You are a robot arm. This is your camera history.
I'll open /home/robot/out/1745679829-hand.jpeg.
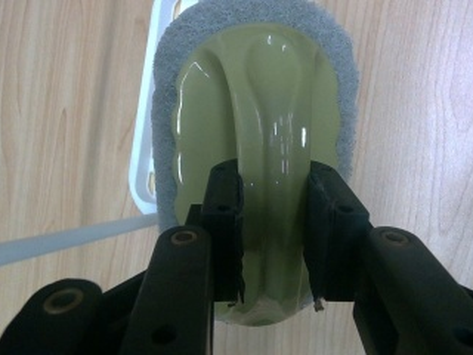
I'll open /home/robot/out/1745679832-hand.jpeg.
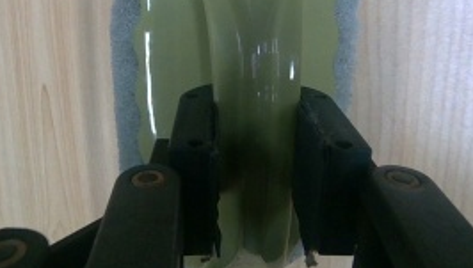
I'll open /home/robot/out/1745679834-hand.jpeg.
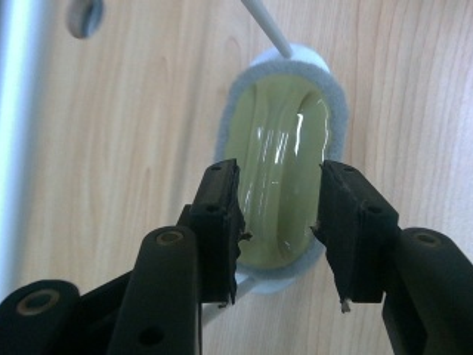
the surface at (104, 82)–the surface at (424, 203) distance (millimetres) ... 289
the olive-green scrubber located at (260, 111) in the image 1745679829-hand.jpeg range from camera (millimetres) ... 95
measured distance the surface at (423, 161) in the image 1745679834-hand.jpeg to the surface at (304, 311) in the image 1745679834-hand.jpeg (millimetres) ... 132
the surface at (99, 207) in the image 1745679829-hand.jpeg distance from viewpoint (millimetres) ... 256
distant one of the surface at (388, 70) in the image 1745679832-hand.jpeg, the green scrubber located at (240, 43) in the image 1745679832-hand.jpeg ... surface at (388, 70) in the image 1745679832-hand.jpeg
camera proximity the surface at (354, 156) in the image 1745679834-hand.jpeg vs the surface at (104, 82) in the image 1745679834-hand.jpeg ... surface at (354, 156) in the image 1745679834-hand.jpeg
